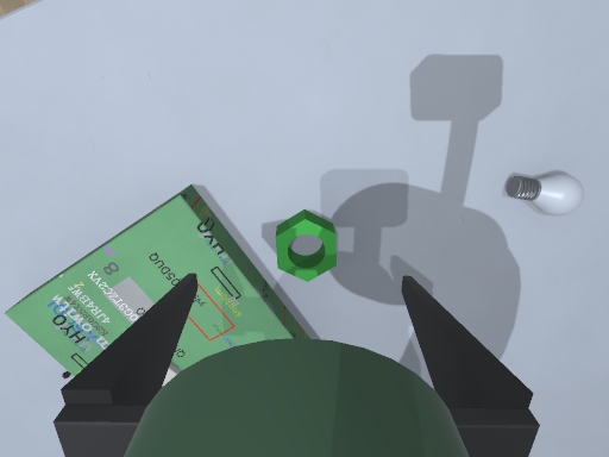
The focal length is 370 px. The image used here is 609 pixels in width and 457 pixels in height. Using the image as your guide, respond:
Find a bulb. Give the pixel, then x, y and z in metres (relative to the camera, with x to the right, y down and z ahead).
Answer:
(548, 193), at (0.150, -0.022, 0.229)

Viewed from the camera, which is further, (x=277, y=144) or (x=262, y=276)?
(x=262, y=276)

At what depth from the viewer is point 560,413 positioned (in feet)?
1.062

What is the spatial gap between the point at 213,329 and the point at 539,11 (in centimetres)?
27.7

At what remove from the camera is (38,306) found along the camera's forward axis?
242 millimetres

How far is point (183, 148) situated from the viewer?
235 millimetres

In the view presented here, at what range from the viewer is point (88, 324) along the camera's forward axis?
0.812 feet

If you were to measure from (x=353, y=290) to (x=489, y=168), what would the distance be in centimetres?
12.4

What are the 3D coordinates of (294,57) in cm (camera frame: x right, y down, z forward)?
(-0.6, -10.0, 21.9)

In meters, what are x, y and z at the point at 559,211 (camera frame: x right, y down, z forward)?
(0.158, -0.011, 0.232)

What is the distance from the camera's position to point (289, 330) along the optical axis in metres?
0.258

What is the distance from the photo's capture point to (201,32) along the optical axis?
0.213m

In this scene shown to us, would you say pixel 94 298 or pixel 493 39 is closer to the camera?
pixel 493 39

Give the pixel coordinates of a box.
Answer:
[144,276]

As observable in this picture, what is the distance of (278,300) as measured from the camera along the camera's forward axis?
0.271m

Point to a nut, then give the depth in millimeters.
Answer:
(312, 261), 253 millimeters

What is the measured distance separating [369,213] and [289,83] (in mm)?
98

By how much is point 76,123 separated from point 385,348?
0.266m

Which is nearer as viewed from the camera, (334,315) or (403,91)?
(403,91)

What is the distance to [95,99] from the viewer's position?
0.224 metres
